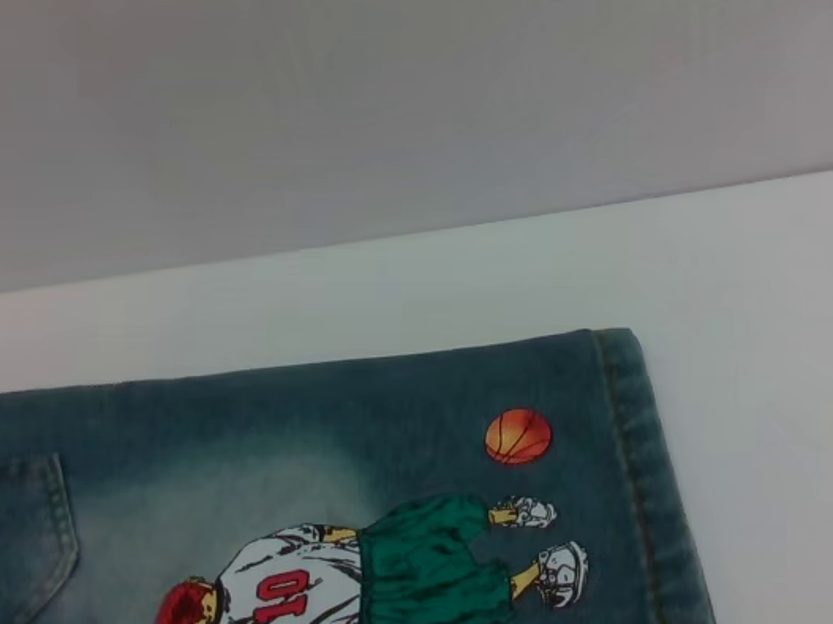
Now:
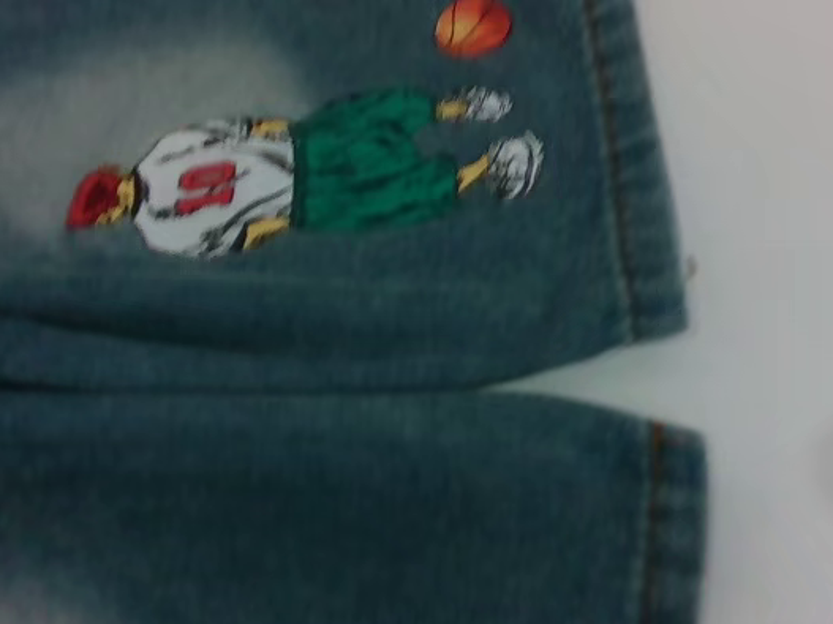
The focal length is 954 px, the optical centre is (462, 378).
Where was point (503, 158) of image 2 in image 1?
[552, 566]
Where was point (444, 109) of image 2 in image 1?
[496, 517]
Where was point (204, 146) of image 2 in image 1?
[281, 554]
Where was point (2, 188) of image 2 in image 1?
[97, 599]
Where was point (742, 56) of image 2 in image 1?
[762, 465]
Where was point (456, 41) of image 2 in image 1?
[503, 451]
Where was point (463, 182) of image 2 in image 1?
[517, 590]
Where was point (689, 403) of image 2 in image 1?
out of view
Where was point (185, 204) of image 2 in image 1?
[262, 614]
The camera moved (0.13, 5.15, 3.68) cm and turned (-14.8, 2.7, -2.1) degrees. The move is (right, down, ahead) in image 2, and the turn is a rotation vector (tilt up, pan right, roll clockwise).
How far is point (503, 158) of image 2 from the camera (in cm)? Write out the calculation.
Match in image 1: (552, 566)
Lens distortion: small
Without the rotation = (552, 566) rotated by (14.8, -2.7, 2.1) degrees = (503, 319)
Disparity in y = 319 - 158 = 161 px
Pixels from centre = 319 - 378 = -59 px
Depth = (focal length · move down - pixels from centre · move ahead) / disparity = (954 · 5.15 - (-59) · 3.68) / 161 = (4913.1 - (-217.12)) / 161 = 5130.22 / 161 = 31.9 cm
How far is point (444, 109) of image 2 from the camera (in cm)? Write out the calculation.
Match in image 1: (496, 517)
Lens distortion: small
Without the rotation = (496, 517) rotated by (14.8, -2.7, 2.1) degrees = (450, 269)
Disparity in y = 269 - 109 = 160 px
Pixels from centre = 269 - 378 = -109 px
Depth = (focal length · move down - pixels from centre · move ahead) / disparity = (954 · 5.15 - (-109) · 3.68) / 160 = (4913.1 - (-401.12)) / 160 = 5314.22 / 160 = 33.2 cm
